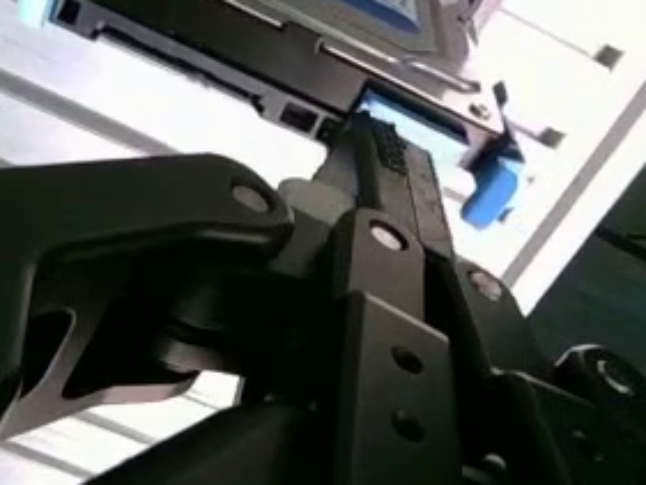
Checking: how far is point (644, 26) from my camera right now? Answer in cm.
34.6
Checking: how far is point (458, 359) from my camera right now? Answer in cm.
11.7
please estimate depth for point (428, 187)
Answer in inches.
6.2
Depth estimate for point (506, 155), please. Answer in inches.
8.0
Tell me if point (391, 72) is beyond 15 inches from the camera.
no
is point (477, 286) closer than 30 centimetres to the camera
yes
